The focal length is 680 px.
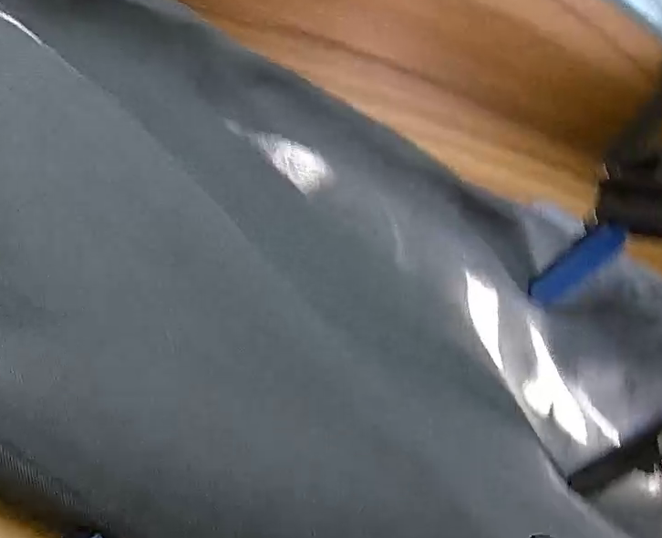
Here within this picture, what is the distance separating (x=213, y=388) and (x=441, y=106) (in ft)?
1.129

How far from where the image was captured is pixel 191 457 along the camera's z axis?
15.4 centimetres

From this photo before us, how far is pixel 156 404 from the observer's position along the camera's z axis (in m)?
0.159

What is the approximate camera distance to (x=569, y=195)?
47.0 centimetres

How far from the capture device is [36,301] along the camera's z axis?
0.162 meters

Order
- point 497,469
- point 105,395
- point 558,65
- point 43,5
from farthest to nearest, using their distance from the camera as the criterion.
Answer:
point 558,65, point 43,5, point 497,469, point 105,395

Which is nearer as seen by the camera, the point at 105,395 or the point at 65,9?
the point at 105,395

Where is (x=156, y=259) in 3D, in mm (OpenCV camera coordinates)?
(-48, -3, 189)

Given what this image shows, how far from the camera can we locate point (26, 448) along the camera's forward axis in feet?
0.452

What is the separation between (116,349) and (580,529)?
0.502 feet

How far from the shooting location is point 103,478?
142mm

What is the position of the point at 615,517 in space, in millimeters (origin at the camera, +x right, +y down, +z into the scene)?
(102, 85, 218)

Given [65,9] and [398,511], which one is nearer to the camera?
[398,511]

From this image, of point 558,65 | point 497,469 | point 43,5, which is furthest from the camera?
point 558,65

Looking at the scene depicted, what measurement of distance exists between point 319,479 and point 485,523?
52 millimetres

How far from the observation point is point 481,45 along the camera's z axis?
47.7 centimetres

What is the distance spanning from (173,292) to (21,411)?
2.20 inches

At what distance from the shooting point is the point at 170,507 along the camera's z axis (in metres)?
0.146

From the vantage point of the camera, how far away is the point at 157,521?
0.143m

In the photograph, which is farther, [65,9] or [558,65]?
[558,65]

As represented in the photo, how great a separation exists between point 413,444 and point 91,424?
9.1 cm

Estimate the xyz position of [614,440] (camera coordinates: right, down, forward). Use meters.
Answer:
(0.111, 0.064, 0.248)

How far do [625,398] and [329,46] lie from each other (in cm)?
29.8
